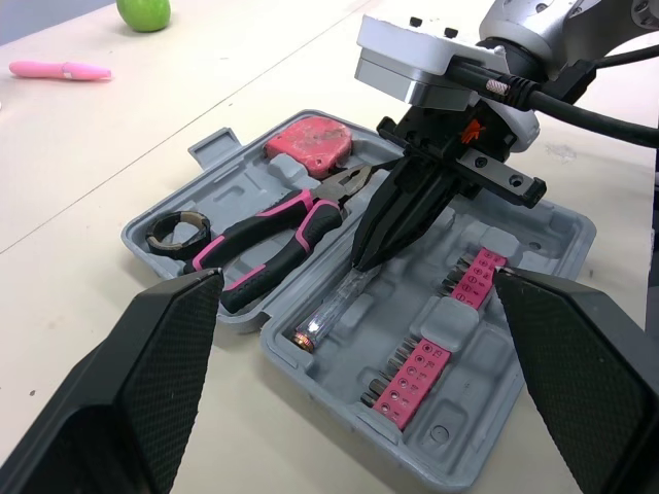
Q1. Give the depth of the red tape measure at 308,146 relative to the camera.
A1. 331 mm.

Q2. What is the depth value of the pliers at 273,231?
A2. 274 mm.

Q3. If you stretched a string from the tool case at 562,237 straight to the pliers at 273,231, how long would it be?
A3. 189 mm.

Q4. How much more remote from the camera is pixel 27,221 than pixel 272,283?
A4. 86 mm.

Q5. Pixel 428,263 or the tape roll at 175,228, which one's closer?
A5. Pixel 428,263.

Q6. Next: pixel 560,71 or the tool case at 562,237, which is closer to the camera?
A6. Pixel 560,71.

Q7. Straight-line distance, the tape roll at 175,228 to the red tape measure at 308,146?
A7. 124 mm.

